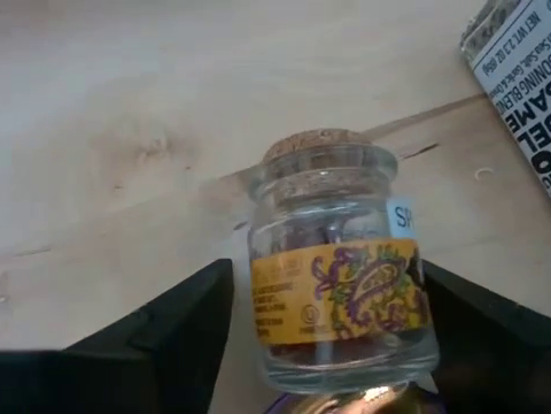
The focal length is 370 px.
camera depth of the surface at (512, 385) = 6.1 cm
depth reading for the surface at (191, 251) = 11.0 cm
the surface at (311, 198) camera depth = 7.7 cm
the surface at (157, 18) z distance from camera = 12.9 cm
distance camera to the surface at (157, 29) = 12.8 cm
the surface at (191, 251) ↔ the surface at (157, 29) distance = 7.7 cm
